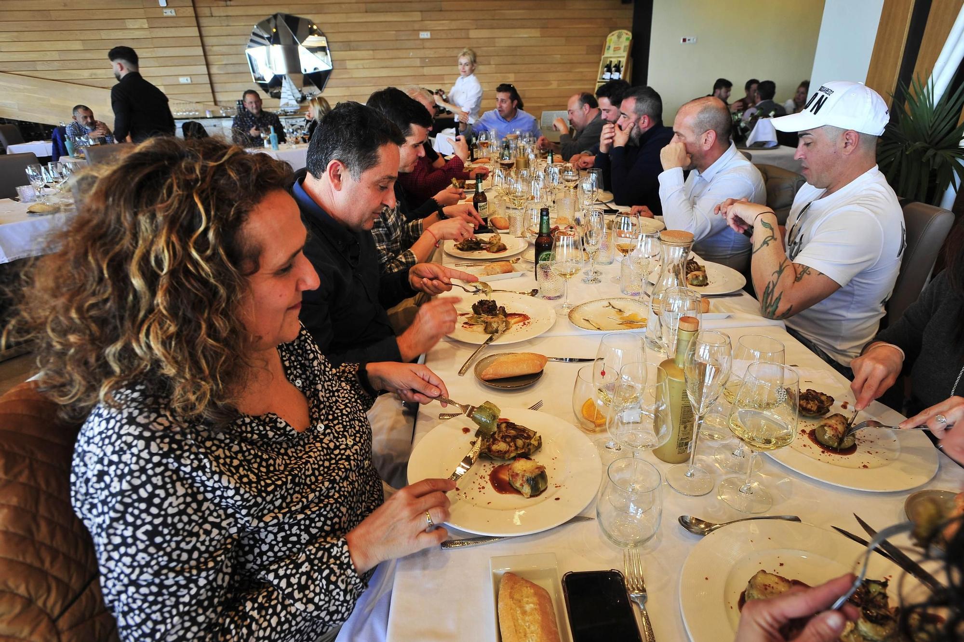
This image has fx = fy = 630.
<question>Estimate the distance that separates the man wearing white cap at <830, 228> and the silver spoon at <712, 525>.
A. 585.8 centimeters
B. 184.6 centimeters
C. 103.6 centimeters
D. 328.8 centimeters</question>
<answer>C</answer>
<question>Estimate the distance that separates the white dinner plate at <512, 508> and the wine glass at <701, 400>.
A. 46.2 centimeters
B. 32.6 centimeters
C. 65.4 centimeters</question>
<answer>B</answer>
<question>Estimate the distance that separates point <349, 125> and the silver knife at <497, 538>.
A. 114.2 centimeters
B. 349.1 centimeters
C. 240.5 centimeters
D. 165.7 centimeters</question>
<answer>A</answer>
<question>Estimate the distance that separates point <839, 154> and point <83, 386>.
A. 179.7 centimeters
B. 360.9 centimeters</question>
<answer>A</answer>
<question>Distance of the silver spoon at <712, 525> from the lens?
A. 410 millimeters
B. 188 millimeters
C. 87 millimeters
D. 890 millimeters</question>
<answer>D</answer>
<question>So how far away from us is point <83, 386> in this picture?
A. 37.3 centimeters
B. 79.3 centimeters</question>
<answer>B</answer>
